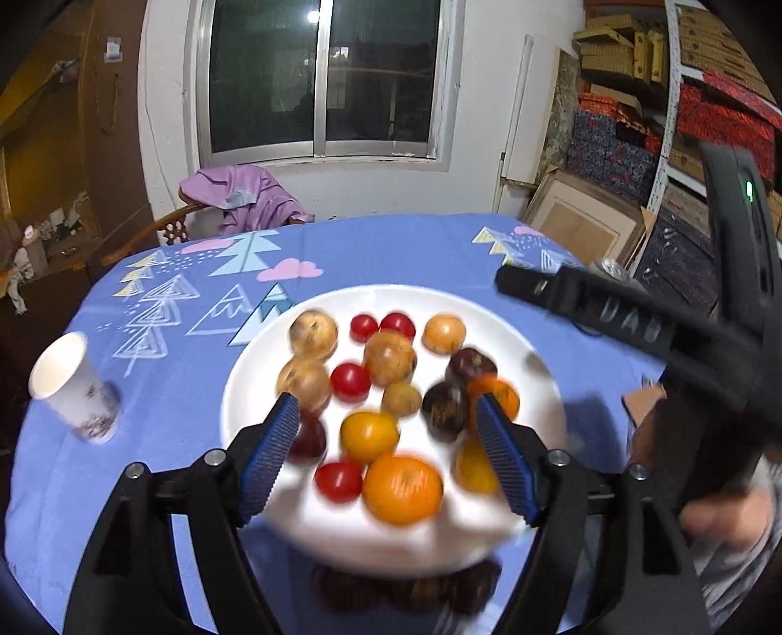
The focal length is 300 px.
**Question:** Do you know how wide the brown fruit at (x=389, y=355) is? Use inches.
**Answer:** Just about 1.6 inches.

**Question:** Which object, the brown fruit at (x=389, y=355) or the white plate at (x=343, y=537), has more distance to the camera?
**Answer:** The brown fruit is farther.

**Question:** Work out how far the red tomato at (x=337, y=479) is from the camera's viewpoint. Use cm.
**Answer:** I'd estimate 15.5 centimetres.

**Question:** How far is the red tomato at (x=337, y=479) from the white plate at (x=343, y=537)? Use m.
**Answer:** My estimate is 0.037 metres.

